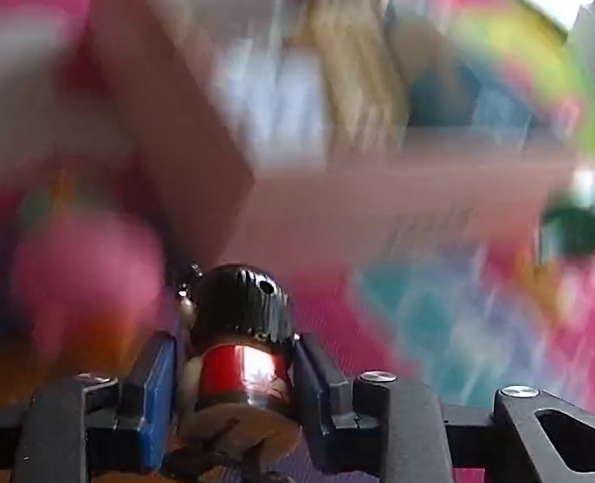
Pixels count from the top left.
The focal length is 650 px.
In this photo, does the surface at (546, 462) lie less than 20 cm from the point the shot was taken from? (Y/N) Y
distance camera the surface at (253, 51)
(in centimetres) The camera is 25.9 cm from the surface at (253, 51).
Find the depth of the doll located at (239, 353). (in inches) The doll located at (239, 353) sits about 5.2 in away.
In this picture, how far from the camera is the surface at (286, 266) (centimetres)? Approximately 25.0 cm.
